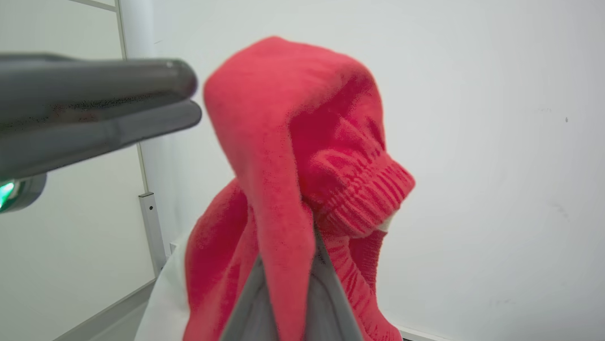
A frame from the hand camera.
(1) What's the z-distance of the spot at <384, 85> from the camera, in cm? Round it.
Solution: 61 centimetres
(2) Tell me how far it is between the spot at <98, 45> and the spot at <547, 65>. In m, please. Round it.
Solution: 0.98 metres
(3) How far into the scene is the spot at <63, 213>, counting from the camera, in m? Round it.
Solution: 0.63 metres
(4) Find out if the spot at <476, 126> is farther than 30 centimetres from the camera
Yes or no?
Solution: yes
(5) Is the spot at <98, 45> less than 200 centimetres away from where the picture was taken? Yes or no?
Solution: yes
